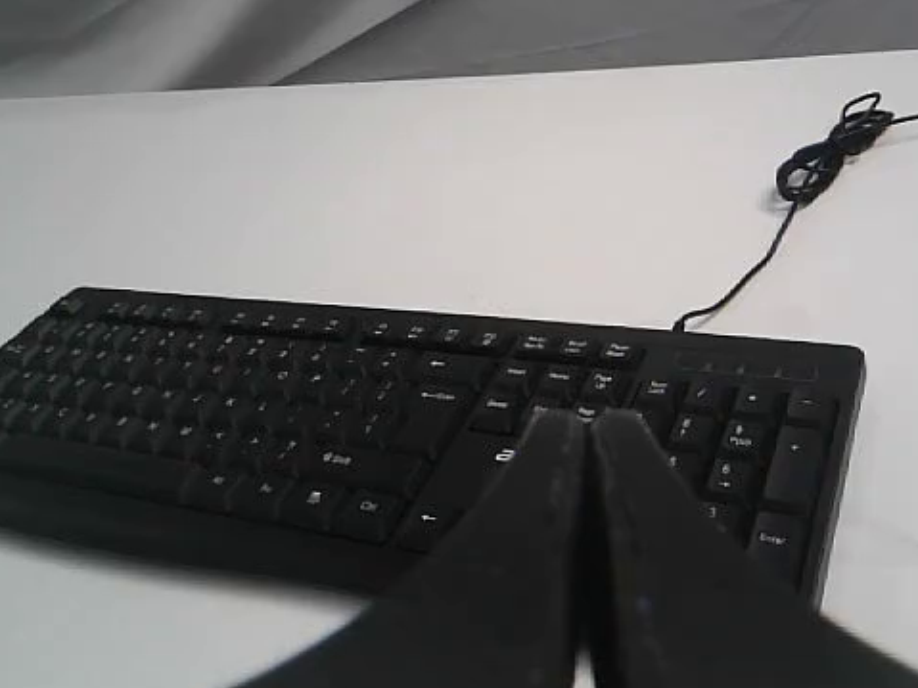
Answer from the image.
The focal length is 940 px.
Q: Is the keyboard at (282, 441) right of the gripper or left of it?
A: left
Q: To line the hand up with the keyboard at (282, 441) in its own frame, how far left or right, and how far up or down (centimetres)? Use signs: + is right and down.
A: (-11.8, 13.0)
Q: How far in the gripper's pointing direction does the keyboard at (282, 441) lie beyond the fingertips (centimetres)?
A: 24.0
